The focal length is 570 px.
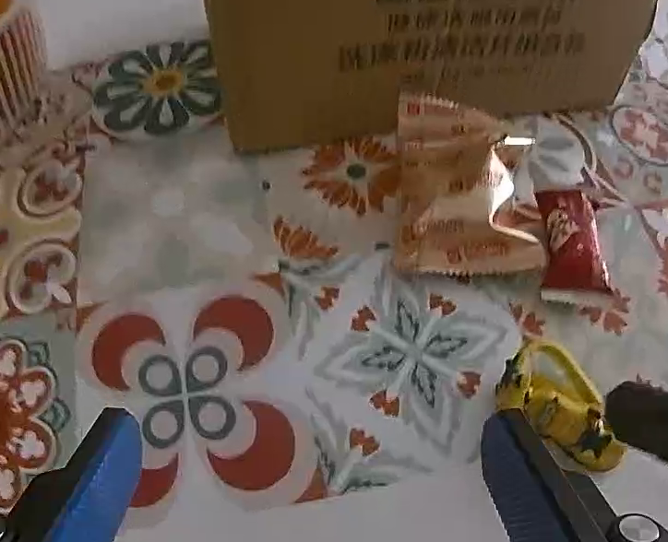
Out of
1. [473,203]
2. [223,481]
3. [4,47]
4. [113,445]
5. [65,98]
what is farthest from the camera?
[65,98]

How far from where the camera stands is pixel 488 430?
0.113 metres

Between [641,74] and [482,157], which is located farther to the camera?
[641,74]

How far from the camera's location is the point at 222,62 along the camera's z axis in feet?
0.742

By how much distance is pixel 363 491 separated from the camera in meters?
0.192

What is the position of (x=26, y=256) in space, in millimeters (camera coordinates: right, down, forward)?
(-149, -7, 246)

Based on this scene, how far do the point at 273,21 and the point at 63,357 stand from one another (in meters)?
0.164

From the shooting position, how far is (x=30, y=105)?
0.304 m

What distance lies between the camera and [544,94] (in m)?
0.286

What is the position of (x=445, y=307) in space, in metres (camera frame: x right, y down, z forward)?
(0.047, 0.015, 0.235)

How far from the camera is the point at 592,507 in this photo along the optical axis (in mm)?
80

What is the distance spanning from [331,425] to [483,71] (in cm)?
18.2

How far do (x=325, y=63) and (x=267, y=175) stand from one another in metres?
0.064

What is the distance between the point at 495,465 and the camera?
4.24 inches

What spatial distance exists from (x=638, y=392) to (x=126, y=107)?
0.961ft

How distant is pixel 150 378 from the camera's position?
21.5 cm

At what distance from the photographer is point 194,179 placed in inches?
10.72

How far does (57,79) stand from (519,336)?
0.312 m

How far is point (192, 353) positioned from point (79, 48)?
0.252 m

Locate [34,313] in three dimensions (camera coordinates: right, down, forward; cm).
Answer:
(-13.4, 1.9, 22.9)

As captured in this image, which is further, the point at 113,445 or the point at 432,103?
the point at 432,103

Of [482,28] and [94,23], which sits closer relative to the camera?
[482,28]

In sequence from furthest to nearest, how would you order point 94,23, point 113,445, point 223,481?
point 94,23 > point 223,481 > point 113,445
